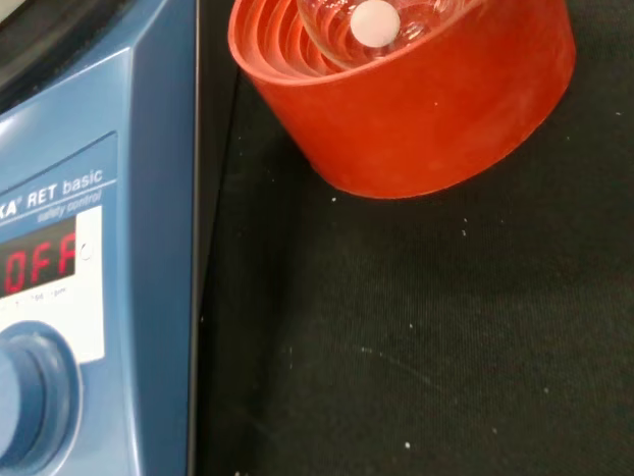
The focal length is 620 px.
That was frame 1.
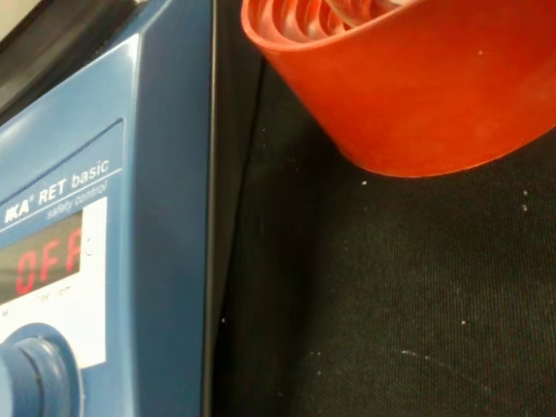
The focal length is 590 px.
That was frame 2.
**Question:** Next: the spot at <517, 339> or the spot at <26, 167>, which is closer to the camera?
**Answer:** spot at <517, 339>

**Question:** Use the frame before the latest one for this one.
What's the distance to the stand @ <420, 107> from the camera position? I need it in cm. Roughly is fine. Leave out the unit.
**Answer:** 16

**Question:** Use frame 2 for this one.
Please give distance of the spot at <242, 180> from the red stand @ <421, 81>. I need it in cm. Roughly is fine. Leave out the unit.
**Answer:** 8

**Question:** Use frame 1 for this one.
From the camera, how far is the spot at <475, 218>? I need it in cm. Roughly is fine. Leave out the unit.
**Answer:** 17

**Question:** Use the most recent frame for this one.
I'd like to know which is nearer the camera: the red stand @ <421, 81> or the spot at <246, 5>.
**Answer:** red stand @ <421, 81>

